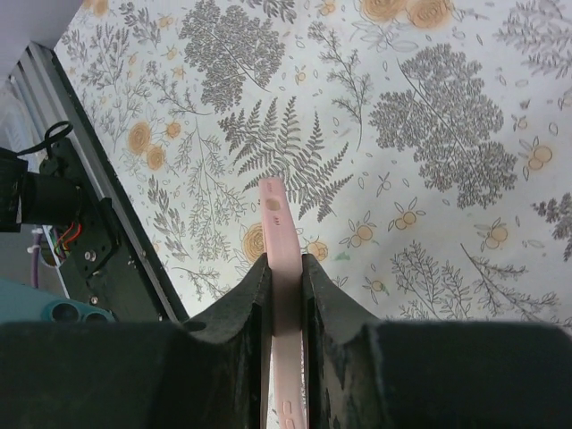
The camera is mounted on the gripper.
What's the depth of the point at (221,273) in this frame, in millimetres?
345
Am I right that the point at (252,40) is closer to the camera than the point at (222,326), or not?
nope
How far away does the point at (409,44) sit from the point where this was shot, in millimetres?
280
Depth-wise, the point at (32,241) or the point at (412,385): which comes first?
point at (412,385)
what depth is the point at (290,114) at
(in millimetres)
325
